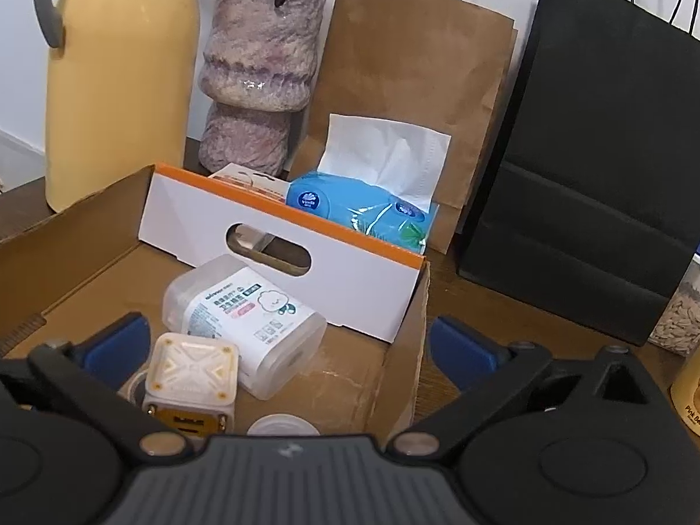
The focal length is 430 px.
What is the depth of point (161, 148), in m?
0.369
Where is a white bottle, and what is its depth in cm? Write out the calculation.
Position in the image: (218, 300)
Endpoints: (184, 274), (302, 367)
Span in the image = √((302 - 184)² + (367 - 274)²) = 150 px
True span ≈ 9.4 cm
Depth = focal length · true span / span in the image = 430 · 9.4 / 150 = 26.9 cm
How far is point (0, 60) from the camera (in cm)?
82.5
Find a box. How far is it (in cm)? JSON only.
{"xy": [79, 269], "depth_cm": 28.1}
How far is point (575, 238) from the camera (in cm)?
36.4
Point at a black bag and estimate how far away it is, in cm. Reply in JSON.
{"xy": [605, 175], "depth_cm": 33.7}
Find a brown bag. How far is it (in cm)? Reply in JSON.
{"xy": [414, 57], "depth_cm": 43.0}
